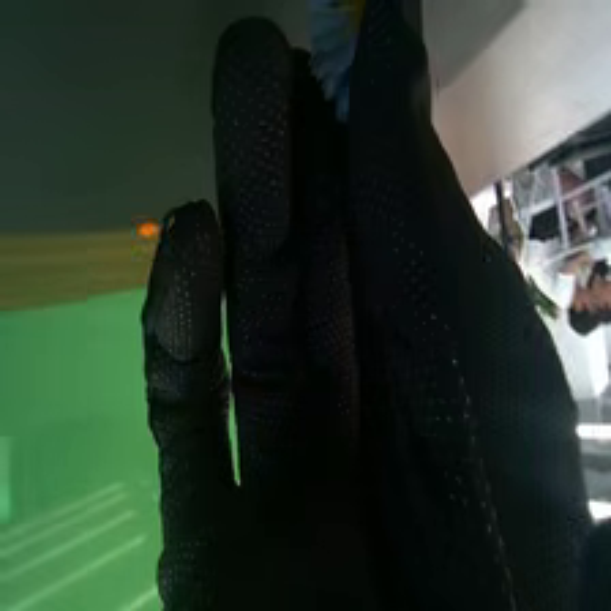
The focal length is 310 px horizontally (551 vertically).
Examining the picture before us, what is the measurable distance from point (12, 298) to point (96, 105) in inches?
8.10

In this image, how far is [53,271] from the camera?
0.789ft

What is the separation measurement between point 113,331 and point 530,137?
17.21 inches

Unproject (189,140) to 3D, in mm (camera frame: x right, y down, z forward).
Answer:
(-66, -51, 171)

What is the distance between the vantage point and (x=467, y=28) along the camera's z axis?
0.522ft

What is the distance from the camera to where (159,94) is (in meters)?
0.142

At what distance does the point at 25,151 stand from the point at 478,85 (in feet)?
0.837

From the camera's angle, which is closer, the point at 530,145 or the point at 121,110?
the point at 121,110

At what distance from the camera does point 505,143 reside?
0.283m

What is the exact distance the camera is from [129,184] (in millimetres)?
183

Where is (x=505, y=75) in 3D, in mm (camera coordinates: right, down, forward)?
(129, -84, 200)

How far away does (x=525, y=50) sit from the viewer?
7.28 inches

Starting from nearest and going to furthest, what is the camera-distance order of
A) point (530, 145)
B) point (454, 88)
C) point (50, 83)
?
point (50, 83)
point (454, 88)
point (530, 145)

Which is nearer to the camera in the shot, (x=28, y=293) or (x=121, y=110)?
(x=121, y=110)

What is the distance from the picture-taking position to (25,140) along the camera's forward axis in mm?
139

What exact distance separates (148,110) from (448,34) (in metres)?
0.152

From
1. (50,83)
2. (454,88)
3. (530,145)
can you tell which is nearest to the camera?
(50,83)

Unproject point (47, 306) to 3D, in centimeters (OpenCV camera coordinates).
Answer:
(-25.1, 0.2, 29.4)

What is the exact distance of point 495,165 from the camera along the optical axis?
318 millimetres

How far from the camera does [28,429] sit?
0.955ft

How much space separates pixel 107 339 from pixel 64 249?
0.418 ft

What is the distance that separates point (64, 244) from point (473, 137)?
0.318m
